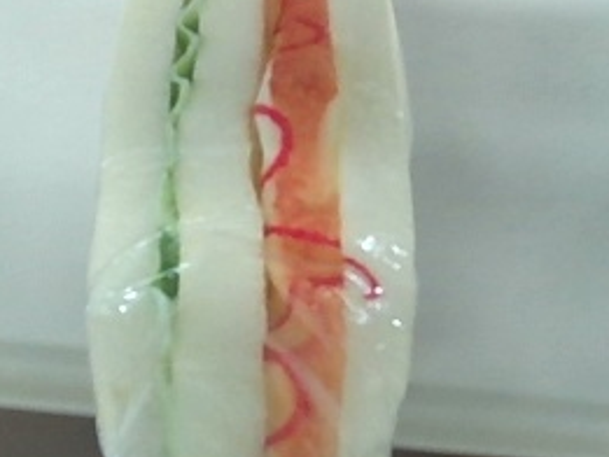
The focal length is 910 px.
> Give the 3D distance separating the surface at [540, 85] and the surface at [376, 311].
about 158 millimeters
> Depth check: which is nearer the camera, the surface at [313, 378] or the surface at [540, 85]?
the surface at [313, 378]
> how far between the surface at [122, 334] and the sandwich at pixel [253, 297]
about 19 millimeters
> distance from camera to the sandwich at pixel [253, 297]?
about 129 millimeters
